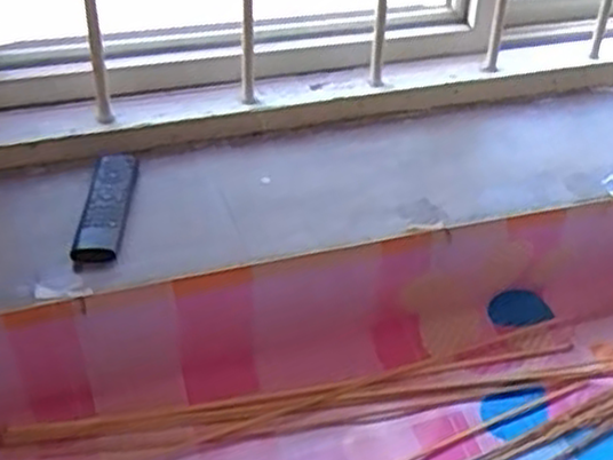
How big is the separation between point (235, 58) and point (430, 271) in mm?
362

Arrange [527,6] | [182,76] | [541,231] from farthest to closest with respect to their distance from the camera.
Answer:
[527,6]
[182,76]
[541,231]

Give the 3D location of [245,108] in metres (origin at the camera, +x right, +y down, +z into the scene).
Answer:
(-0.073, -0.148, 1.028)

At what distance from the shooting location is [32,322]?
0.82 m

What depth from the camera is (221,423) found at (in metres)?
0.89

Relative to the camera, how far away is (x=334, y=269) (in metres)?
0.89

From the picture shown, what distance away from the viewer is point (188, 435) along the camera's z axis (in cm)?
88.1

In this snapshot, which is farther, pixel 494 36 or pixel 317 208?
pixel 494 36

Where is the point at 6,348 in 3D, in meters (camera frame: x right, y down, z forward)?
(-0.281, 0.110, 0.845)

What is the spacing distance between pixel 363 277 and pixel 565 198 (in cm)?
24.9

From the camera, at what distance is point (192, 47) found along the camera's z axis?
104.3 cm

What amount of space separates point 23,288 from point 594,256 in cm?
62.5

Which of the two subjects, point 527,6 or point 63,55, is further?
point 527,6

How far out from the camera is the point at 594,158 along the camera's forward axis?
97.3cm

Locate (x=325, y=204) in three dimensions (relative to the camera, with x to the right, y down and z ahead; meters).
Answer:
(0.022, -0.029, 0.955)

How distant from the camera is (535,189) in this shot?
0.93 meters

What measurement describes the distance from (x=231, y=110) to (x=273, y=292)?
0.26m

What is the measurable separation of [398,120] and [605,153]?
0.26 metres

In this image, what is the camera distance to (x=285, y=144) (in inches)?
40.07

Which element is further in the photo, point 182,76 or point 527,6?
point 527,6

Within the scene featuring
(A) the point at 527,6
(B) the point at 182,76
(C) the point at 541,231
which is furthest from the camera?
(A) the point at 527,6

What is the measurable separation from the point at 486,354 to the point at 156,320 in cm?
36.6

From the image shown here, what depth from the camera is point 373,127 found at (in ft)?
3.42
